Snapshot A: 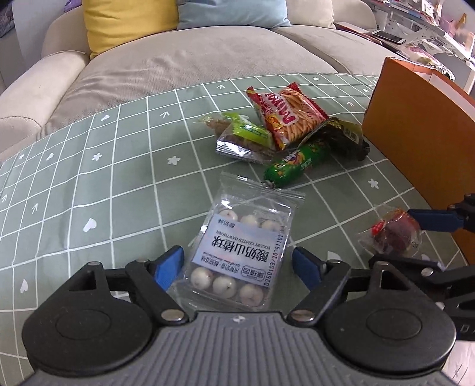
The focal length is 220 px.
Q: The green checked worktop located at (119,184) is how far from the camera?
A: About 203 millimeters from the camera.
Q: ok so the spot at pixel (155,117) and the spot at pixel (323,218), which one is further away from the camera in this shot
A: The spot at pixel (155,117), by depth.
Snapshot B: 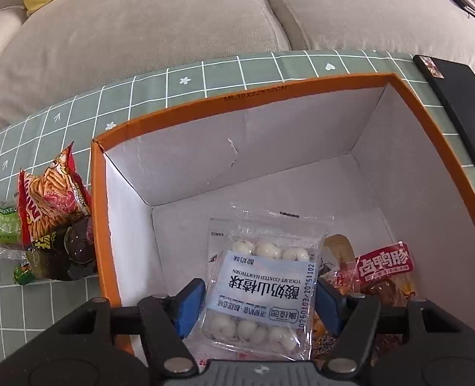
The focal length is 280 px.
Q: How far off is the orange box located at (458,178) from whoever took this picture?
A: About 138 millimeters from the camera.
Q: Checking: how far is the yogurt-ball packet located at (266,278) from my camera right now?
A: That's 137 millimeters.
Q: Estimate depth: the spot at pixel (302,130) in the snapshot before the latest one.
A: It's 214 millimeters away.
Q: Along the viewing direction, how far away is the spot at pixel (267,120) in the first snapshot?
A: Roughly 216 millimeters.
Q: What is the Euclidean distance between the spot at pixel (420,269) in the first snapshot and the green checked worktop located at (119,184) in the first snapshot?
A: Around 261 millimeters, point to point.
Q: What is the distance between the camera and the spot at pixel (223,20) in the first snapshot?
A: It's roughly 621 millimeters from the lens.
